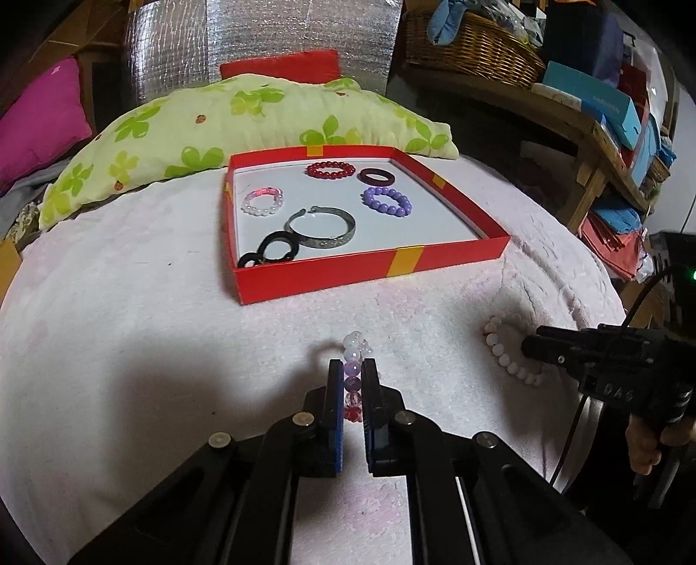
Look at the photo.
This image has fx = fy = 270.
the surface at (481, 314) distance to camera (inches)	7.8
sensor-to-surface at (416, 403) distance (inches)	5.8
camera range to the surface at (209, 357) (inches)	5.9
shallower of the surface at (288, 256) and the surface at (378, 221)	surface at (288, 256)
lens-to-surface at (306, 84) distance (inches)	22.2
